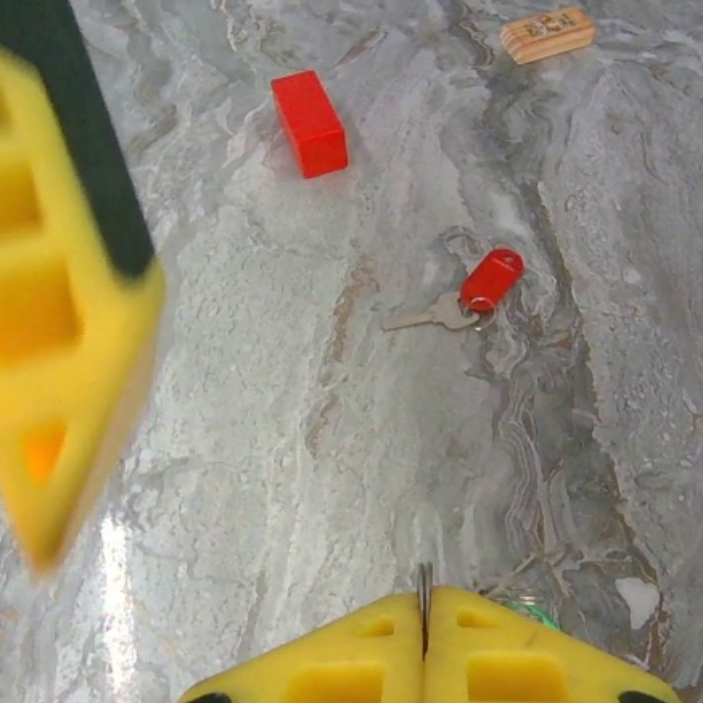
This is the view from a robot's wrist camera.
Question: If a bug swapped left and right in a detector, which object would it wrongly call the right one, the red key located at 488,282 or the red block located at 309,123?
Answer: The red block

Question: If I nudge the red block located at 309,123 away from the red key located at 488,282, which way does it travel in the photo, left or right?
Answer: Left

